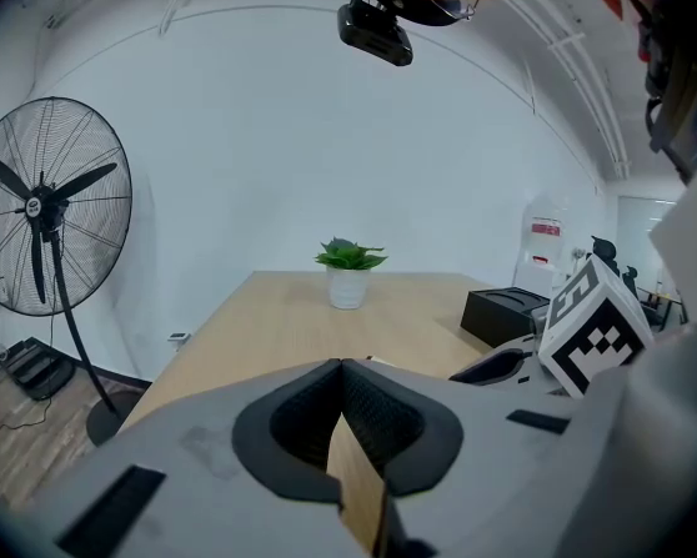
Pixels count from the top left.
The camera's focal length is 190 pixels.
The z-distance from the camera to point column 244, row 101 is 0.48 m.
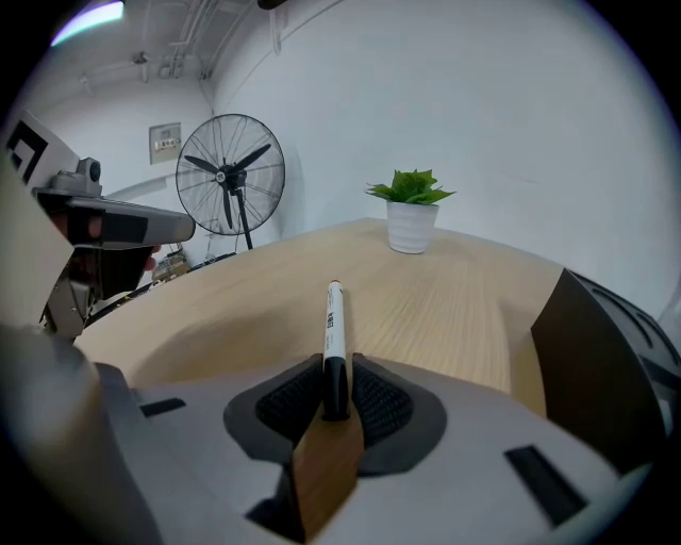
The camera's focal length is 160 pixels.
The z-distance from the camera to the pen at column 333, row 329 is 0.13 m.
